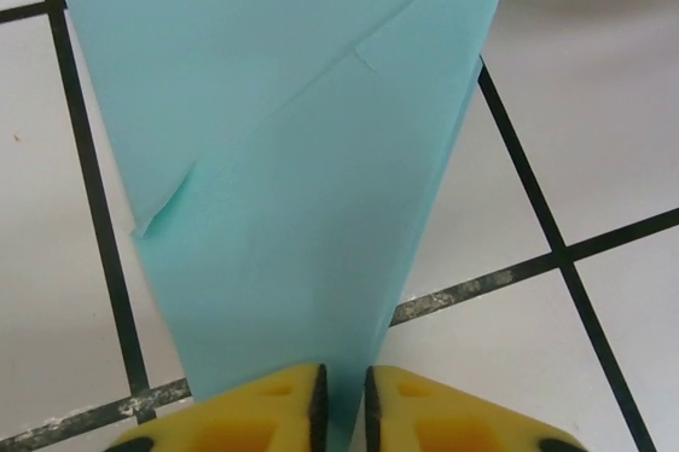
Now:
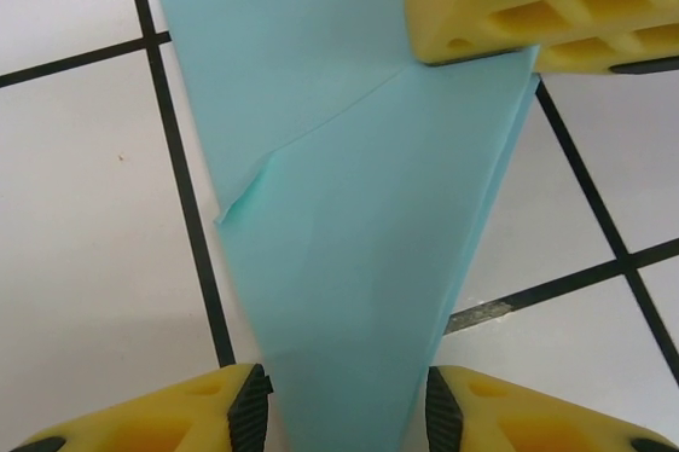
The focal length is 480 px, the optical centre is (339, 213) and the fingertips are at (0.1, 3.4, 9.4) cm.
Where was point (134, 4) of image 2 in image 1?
out of view
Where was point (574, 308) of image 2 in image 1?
[510, 303]
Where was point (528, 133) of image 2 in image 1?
[469, 121]
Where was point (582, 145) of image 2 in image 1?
[523, 133]
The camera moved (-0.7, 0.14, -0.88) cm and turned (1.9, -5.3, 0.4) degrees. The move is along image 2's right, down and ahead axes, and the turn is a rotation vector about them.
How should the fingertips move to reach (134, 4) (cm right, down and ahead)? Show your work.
Same point in image 1: out of view, so can't triangulate
Depth ≈ 14.1 cm
Right of the camera = (x − centre x) × depth ÷ focal length = (134 − 339) × 14.1 ÷ 480 = -6.0 cm
Down from the camera = (y − centre y) × depth ÷ focal length = (4 − 213) × 14.1 ÷ 480 = -6.1 cm
From the fingertips = (right, down, depth) − fingertips = (-6.0, -6.1, 14.1) − (0.1, 3.4, 9.4) = (-6.1, -9.5, 4.7) cm
Between the fingers? no
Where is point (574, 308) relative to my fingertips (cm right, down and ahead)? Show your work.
Same point in image 1: (510, 303)
Lens distortion: small
With the camera's turn undone = (510, 303) rotated by (-1.9, 5.3, -0.4) degrees = (564, 322)
Shift in y = 322 − 308 = 14 px
Pixels from centre = 322 − 213 = 109 px
Depth = (focal length × move down − pixels from centre × move ahead) ÷ shift = (480 × 0.14 − 109 × (-0.88)) ÷ 14 = (67.2 − (-95.92)) ÷ 14 = 163.12 ÷ 14 = 11.7 cm
Right of the camera = (x − centre x) × depth ÷ focal length = (574 − 339) × 11.7 ÷ 480 = 5.7 cm
Down from the camera = (y − centre y) × depth ÷ focal length = (308 − 213) × 11.7 ÷ 480 = 2.3 cm
From the fingertips = (right, down, depth) − fingertips = (5.7, 2.3, 11.7) − (0.1, 3.4, 9.4) = (5.6, -1.1, 2.3) cm
Between the fingers? no
